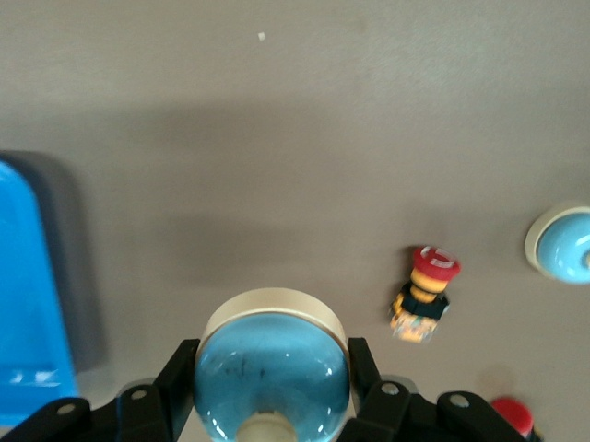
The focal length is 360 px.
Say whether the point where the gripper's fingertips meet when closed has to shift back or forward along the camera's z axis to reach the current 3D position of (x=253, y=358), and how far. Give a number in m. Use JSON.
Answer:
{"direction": "back", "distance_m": 0.044}

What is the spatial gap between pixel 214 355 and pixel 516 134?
0.901 feet

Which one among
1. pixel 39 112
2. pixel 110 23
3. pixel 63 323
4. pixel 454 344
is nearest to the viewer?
pixel 110 23

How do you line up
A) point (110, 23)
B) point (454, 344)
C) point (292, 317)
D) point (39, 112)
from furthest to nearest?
point (454, 344) > point (39, 112) > point (110, 23) > point (292, 317)

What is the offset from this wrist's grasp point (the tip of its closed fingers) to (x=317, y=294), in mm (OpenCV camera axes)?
(29, 5, 160)

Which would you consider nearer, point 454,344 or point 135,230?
point 135,230

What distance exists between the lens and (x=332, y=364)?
0.124 m

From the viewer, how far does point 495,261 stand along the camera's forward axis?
1.021 ft

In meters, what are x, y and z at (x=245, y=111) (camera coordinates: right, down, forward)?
(-0.039, -0.084, 0.272)

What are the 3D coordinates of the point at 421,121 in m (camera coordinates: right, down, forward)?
(0.095, -0.078, 0.272)

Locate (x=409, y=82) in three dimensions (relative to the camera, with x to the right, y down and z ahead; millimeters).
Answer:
(83, -104, 263)

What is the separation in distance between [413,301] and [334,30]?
8.66 inches

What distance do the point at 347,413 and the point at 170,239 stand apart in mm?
200

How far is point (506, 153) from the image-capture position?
280 mm

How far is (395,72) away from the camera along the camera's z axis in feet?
0.855

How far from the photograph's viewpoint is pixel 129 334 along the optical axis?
342 mm

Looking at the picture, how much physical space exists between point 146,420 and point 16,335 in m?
0.341

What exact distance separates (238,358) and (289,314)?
0.077 ft

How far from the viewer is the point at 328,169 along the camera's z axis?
0.937ft

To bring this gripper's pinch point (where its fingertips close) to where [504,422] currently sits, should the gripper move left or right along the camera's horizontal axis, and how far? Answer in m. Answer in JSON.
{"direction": "right", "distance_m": 0.066}

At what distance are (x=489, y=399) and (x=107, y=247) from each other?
401mm

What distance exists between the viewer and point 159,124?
0.275 metres

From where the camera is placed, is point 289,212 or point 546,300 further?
point 546,300

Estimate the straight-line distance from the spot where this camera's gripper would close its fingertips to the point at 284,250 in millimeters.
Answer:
150

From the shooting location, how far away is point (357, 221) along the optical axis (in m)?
0.300

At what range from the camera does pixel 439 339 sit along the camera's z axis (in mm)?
339
